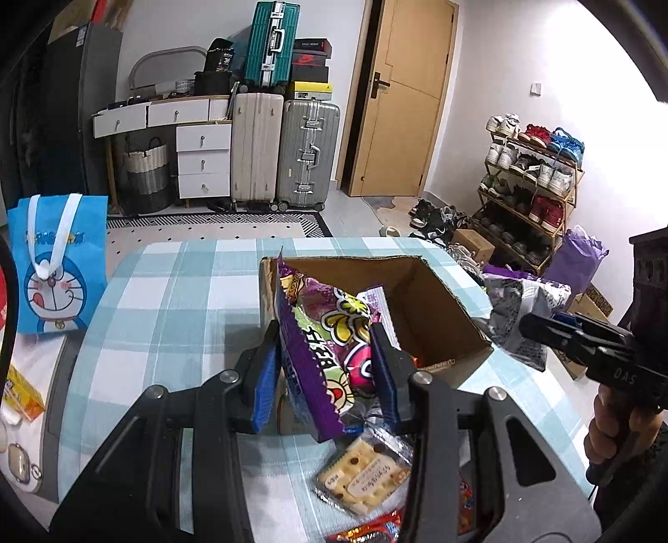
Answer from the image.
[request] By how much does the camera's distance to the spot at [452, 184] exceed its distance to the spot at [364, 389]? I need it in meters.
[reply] 2.49
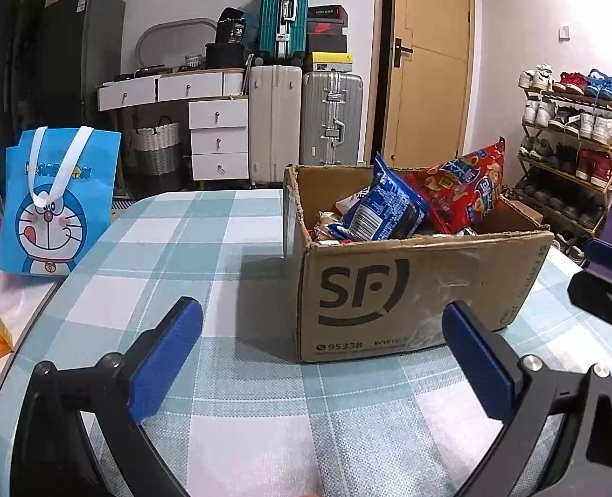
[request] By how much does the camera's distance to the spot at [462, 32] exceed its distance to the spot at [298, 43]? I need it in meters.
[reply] 0.29
